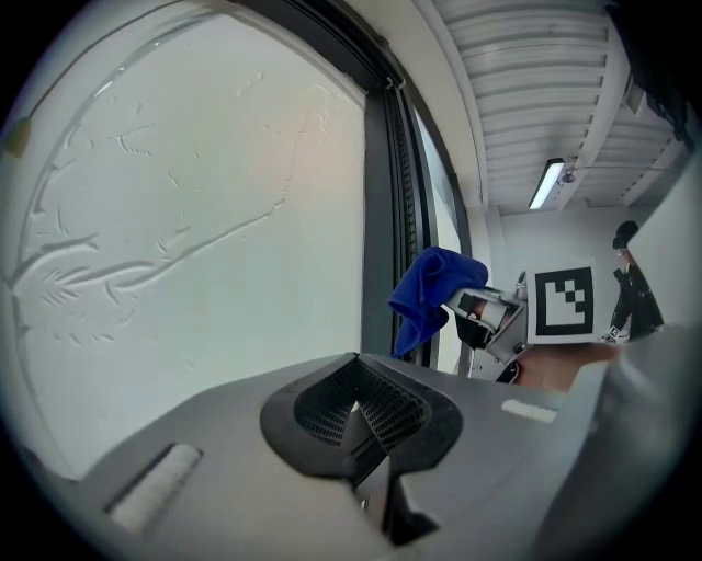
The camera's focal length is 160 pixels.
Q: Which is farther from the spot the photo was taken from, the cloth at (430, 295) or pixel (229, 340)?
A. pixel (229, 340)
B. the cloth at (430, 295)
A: B
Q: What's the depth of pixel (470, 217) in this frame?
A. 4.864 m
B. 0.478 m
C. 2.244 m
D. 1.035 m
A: C
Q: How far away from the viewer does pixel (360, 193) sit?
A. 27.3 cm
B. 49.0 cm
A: A
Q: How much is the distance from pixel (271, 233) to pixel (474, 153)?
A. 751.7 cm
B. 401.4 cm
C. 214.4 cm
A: C
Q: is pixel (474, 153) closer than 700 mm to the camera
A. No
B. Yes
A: A
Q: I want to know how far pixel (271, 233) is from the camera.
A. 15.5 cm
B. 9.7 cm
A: A
